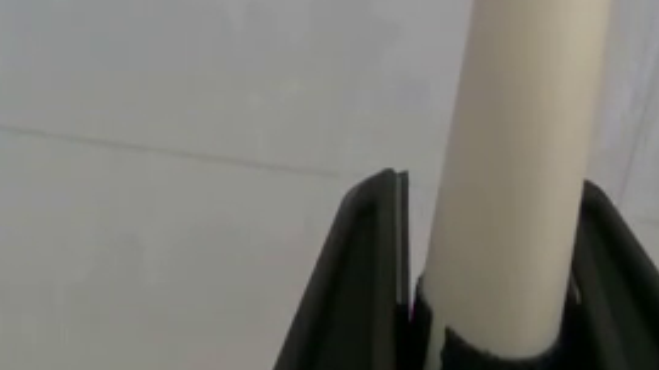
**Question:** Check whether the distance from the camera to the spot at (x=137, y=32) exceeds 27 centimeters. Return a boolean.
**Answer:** True

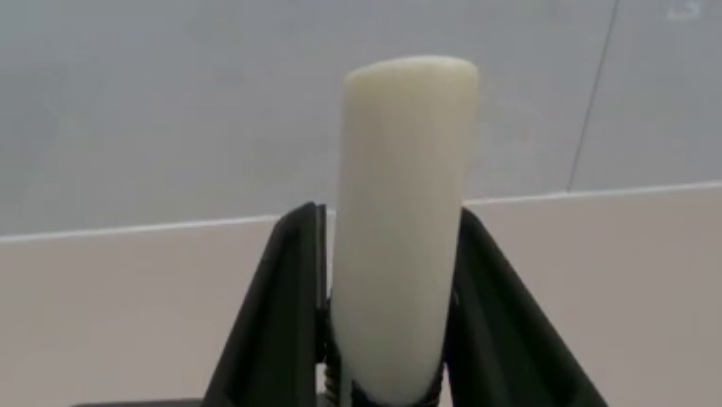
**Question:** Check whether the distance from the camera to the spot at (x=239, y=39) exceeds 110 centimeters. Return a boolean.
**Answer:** False

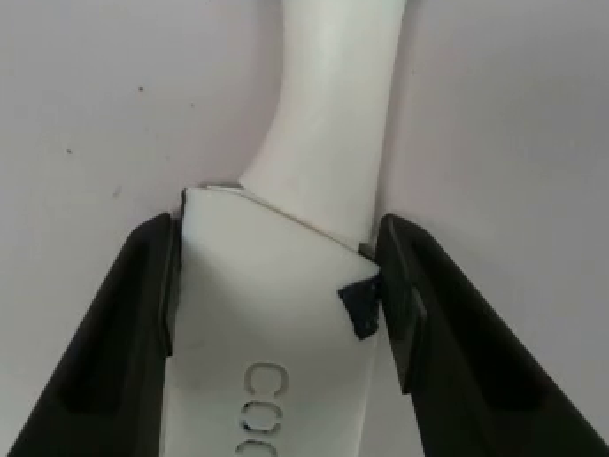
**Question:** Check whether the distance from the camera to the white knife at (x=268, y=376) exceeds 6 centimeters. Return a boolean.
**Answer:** True

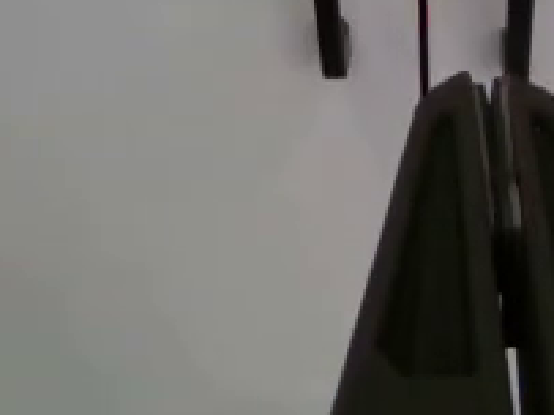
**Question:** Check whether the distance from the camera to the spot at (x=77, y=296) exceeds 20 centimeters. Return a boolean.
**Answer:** True

